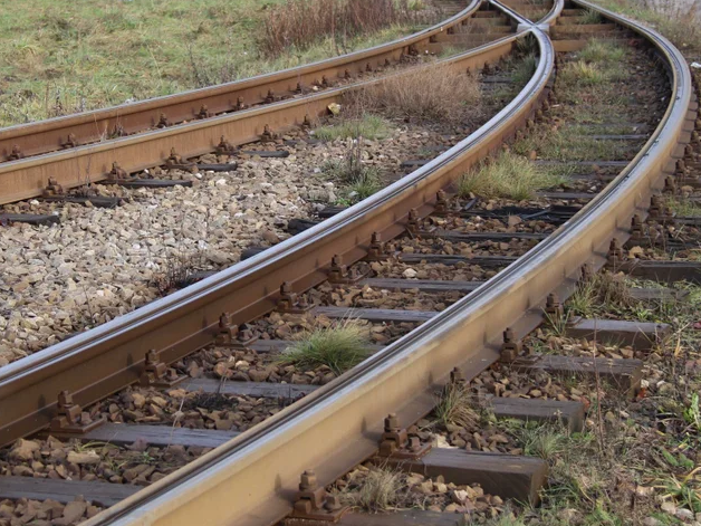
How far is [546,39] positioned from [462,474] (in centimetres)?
1193

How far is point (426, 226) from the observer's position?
7901mm

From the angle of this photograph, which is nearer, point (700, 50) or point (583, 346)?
point (583, 346)

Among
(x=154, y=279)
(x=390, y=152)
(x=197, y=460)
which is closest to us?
(x=197, y=460)

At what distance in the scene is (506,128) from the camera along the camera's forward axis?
1018 centimetres

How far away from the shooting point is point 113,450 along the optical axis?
4.54 meters

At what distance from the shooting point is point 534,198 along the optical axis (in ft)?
28.2

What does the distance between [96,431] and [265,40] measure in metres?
13.1

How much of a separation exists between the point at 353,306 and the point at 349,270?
2.03 feet

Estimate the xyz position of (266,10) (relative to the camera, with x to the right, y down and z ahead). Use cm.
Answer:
(-138, -413, 2068)

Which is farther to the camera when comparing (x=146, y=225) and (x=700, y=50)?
(x=700, y=50)

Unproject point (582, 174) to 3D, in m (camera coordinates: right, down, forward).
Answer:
(1.69, -0.65, 9.39)

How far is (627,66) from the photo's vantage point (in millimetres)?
14704

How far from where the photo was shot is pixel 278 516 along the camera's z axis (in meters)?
3.93

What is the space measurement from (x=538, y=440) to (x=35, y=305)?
2.79 meters

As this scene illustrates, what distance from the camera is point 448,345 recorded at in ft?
16.8

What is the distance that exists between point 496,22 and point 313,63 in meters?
5.32

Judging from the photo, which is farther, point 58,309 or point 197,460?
point 58,309

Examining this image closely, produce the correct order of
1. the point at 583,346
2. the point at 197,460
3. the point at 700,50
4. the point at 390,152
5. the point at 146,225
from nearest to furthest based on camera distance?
the point at 197,460 → the point at 583,346 → the point at 146,225 → the point at 390,152 → the point at 700,50

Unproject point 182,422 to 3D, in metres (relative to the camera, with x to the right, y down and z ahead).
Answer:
(-0.64, 0.61, 4.80)

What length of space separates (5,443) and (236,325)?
1.50m

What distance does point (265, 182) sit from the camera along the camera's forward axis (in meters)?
9.25

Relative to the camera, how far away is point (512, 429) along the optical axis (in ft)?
15.7
